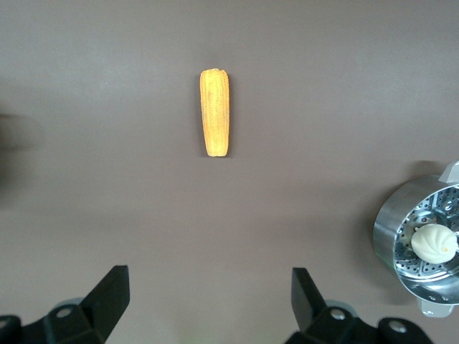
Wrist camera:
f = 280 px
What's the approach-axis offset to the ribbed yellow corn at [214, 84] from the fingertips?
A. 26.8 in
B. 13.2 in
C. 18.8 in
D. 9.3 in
B

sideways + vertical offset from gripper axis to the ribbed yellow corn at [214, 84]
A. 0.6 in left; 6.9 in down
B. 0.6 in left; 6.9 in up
B

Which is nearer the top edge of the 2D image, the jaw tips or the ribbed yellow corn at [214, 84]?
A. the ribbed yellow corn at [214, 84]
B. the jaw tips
A

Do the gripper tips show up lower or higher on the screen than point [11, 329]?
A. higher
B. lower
A

